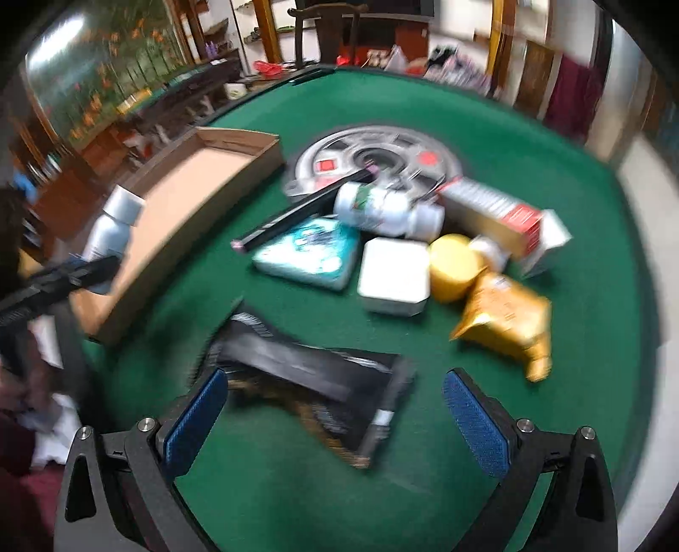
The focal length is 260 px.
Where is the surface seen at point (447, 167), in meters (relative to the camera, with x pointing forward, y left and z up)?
(0.259, -0.131, 0.146)

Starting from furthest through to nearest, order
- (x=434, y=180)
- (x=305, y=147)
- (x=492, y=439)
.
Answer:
(x=305, y=147), (x=434, y=180), (x=492, y=439)

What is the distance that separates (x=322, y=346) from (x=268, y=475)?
0.099 meters

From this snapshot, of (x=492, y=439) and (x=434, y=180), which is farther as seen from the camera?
(x=434, y=180)

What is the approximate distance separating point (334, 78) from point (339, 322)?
0.622 meters

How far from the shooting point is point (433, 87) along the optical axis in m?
0.422

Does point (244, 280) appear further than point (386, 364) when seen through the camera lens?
Yes

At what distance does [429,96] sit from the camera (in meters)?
0.386

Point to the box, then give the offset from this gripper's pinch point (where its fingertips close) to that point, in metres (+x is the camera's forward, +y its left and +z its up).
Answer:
[186,199], offset (0.146, 0.188, 0.154)

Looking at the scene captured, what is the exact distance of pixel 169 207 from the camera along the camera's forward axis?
274 mm

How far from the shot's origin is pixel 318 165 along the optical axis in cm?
27.8

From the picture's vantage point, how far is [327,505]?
124mm

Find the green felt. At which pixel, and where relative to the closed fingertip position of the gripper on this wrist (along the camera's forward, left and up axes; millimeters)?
(487, 144), offset (161, -224, 256)

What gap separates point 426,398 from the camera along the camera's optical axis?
153 mm

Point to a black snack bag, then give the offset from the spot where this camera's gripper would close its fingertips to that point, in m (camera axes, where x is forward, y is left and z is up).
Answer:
(314,382), offset (0.003, 0.012, -0.011)

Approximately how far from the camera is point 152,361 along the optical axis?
182 millimetres

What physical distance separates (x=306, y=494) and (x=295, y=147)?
0.370 metres

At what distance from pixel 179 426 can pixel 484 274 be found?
7.34 inches

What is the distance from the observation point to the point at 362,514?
0.119 meters

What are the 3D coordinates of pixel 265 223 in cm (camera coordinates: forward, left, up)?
(19.3, 5.4, 5.4)
